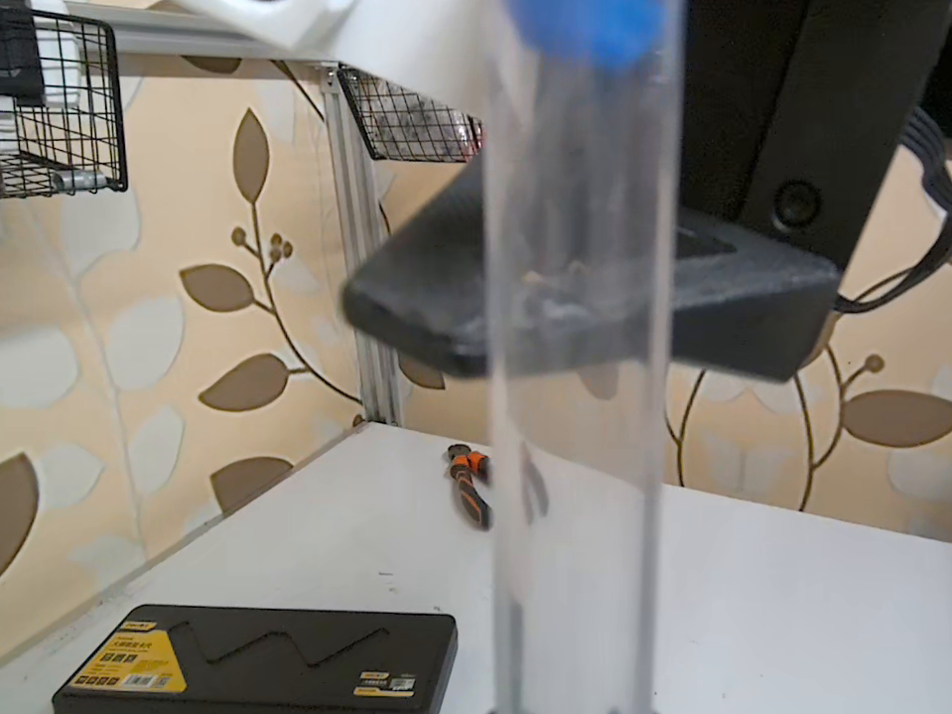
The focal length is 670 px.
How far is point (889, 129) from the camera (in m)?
0.12
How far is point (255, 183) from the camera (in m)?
0.68
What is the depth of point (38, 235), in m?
0.50
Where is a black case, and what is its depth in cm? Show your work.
Position in the image: (195, 670)
Endpoints: (78, 669), (446, 681)
Size in pixels = √((446 - 78)² + (681 - 669)²) = 368 px
Real size ≈ 24.4 cm
Distance from the camera = focal length · real size / size in pixels = 670 · 24.4 / 368 = 44.4 cm
